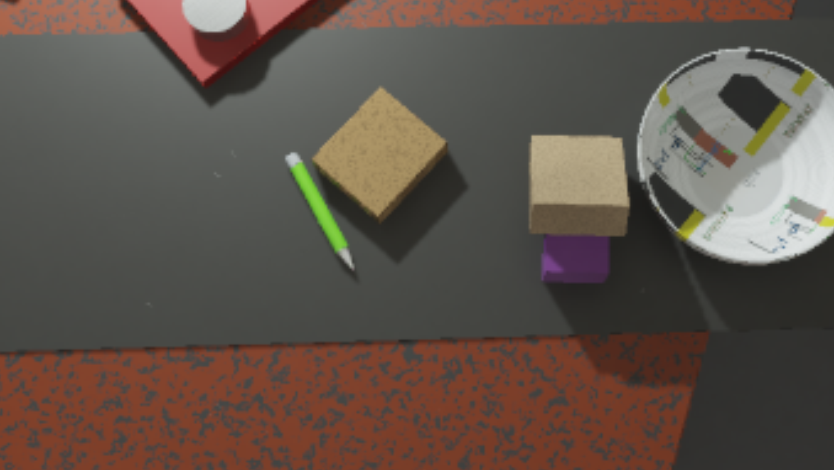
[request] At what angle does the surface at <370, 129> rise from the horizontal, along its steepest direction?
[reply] 0 degrees.
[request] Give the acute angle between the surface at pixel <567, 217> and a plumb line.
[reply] 33 degrees.
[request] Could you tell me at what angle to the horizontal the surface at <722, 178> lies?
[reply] 0 degrees.
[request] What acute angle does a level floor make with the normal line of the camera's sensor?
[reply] 76 degrees.
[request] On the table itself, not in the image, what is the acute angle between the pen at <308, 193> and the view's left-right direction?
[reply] 61 degrees.
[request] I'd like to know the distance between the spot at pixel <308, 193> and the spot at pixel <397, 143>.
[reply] 3.0 in.
